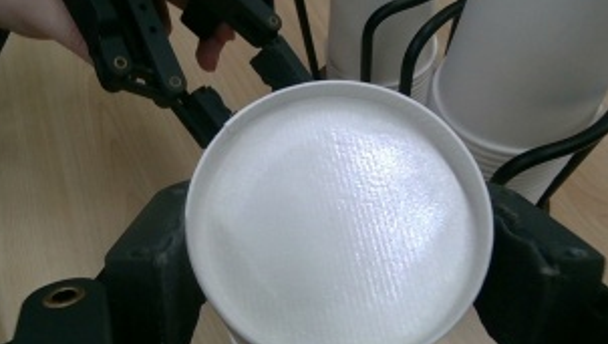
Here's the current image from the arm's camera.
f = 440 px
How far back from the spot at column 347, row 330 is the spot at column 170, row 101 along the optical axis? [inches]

About 4.5 in further away.

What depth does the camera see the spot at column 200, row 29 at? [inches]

Somewhere near 9.3 in.

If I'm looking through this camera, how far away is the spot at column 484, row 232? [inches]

Roughly 3.0 in from the viewpoint.

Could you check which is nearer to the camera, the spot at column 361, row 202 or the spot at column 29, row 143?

The spot at column 361, row 202 is the nearer one.

